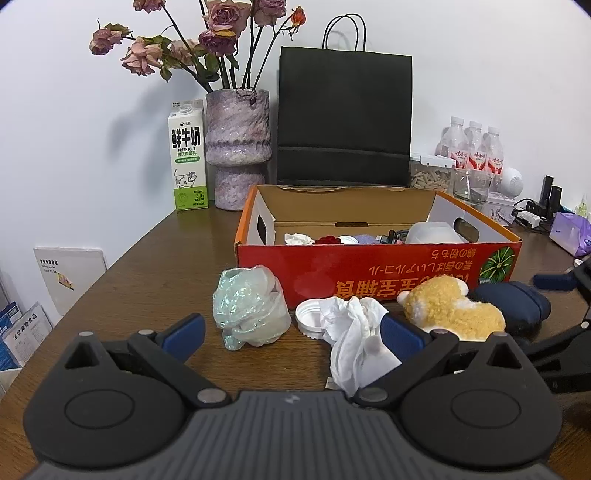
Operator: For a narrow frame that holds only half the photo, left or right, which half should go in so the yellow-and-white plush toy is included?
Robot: right
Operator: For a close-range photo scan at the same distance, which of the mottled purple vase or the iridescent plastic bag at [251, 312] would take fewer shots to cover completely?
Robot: the iridescent plastic bag
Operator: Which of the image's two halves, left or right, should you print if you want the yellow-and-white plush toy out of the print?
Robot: left
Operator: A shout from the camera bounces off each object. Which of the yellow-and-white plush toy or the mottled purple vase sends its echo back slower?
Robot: the mottled purple vase
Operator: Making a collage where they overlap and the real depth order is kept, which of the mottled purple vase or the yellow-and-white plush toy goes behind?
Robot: the mottled purple vase
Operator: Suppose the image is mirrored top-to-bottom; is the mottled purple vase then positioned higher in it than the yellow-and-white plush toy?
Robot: no
